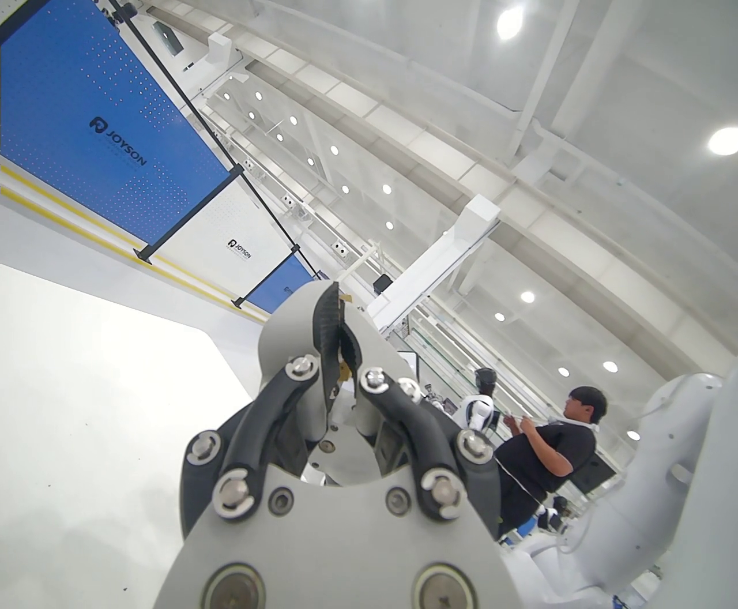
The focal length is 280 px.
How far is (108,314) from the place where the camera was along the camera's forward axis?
18.19 inches

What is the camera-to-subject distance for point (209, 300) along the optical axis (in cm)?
292.6

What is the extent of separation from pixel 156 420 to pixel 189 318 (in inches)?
83.48

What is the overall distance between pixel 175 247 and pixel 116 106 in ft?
3.892

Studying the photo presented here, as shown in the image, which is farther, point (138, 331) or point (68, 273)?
point (68, 273)

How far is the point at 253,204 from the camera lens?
2760 millimetres

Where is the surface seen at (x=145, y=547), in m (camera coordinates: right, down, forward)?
(-0.203, 0.238, 0.251)

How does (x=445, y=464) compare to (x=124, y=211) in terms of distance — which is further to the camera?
(x=124, y=211)

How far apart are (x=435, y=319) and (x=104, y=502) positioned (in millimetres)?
7679

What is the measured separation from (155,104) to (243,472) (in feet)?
7.898

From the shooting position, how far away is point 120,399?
0.363 meters

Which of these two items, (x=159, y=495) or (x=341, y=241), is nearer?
(x=159, y=495)

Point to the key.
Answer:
(345, 369)

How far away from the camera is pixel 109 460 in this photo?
0.946 feet

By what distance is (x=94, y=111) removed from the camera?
1459 millimetres

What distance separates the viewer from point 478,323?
7030 mm

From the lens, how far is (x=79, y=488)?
0.241m

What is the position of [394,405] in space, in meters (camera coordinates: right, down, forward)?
(0.014, 0.029, 0.082)
